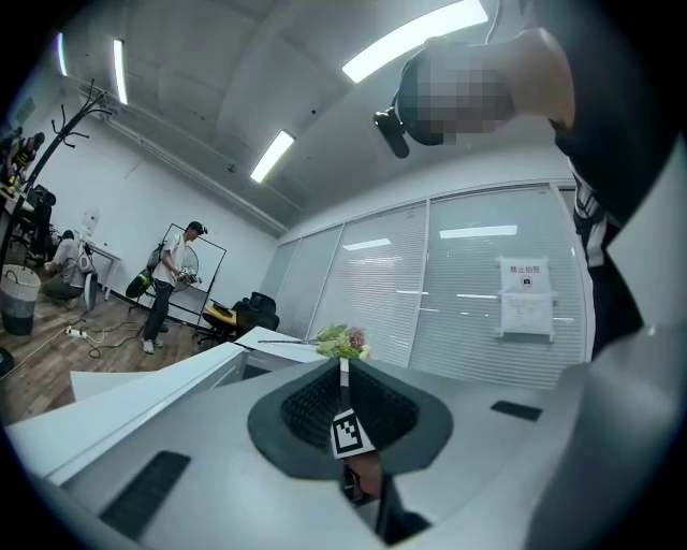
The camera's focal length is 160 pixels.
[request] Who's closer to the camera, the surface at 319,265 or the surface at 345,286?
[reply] The closer one is the surface at 345,286.
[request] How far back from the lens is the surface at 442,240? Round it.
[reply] Around 1.2 m.
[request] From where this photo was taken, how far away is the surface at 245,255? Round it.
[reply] Somewhere near 3.5 m.
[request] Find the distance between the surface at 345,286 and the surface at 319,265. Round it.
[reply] approx 0.7 m
